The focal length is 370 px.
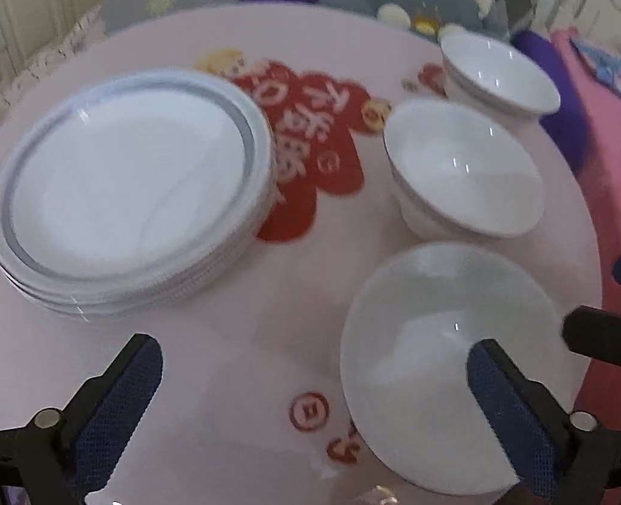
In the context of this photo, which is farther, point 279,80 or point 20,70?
point 20,70

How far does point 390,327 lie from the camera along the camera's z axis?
0.25 metres

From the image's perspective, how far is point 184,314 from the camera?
0.24m

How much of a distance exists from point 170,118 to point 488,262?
0.29 meters

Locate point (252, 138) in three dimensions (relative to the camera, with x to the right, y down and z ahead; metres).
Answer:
(-0.046, -0.088, 0.287)

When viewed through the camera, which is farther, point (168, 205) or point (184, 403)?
point (168, 205)

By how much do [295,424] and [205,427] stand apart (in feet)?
0.18

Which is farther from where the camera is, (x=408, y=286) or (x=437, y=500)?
(x=408, y=286)

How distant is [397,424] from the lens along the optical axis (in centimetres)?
22.1

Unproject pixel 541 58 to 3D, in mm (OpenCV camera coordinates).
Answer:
(795, -656, 1011)

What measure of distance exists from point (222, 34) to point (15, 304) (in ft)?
1.32

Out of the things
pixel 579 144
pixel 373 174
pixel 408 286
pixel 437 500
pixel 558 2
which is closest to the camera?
pixel 437 500

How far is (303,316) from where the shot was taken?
10.02 inches

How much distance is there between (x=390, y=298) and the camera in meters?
0.25

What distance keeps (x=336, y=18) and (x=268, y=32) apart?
12.0cm

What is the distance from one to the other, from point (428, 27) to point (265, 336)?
1180 mm

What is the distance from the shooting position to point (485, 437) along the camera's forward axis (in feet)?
0.69

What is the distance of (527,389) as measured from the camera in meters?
0.08

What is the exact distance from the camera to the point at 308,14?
0.49 meters

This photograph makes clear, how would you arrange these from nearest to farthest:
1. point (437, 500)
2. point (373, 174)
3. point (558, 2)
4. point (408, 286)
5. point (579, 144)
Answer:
point (437, 500) → point (408, 286) → point (373, 174) → point (579, 144) → point (558, 2)

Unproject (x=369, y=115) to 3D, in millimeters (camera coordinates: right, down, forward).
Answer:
(60, -140, 372)

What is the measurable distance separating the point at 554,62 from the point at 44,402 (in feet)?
5.01

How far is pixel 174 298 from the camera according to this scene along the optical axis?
9.71 inches
